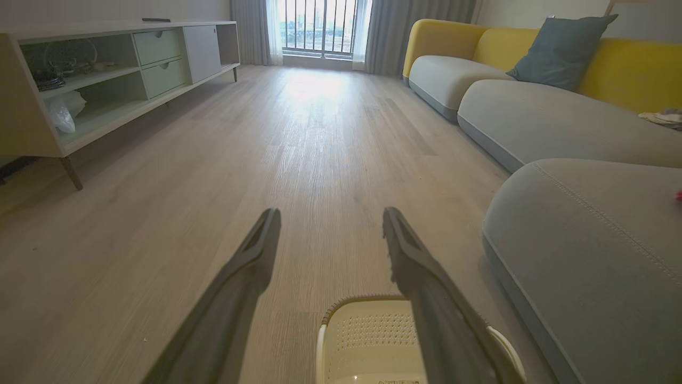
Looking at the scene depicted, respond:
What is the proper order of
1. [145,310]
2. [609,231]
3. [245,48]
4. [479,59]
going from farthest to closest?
[245,48] > [479,59] > [145,310] > [609,231]

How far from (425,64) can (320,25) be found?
1583 millimetres

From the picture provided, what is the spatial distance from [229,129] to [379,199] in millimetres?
966

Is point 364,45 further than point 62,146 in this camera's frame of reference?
Yes

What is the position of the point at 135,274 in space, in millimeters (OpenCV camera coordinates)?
(-521, 230, 653)

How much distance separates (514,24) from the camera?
234.1cm

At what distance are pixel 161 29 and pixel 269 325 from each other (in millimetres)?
1410

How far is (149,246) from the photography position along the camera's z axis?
732 mm

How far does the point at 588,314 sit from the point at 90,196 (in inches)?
54.28

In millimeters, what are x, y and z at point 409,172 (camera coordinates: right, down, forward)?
(320, -55, 1196)

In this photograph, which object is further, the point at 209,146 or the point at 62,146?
the point at 209,146

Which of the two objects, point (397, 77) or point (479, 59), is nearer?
point (479, 59)

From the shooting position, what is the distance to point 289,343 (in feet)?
1.772

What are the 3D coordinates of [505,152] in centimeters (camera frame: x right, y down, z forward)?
(79.0, -15.4, 123.1)

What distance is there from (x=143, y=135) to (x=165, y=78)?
0.314m

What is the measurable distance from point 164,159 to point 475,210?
1.318 metres

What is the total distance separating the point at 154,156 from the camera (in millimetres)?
1163

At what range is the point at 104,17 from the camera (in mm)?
1228

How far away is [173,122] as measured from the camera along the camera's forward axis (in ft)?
4.915

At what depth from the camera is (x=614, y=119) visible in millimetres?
907

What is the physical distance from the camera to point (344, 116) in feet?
5.897

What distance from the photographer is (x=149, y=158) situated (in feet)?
3.751

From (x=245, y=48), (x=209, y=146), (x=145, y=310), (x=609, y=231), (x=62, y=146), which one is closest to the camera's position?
(x=609, y=231)
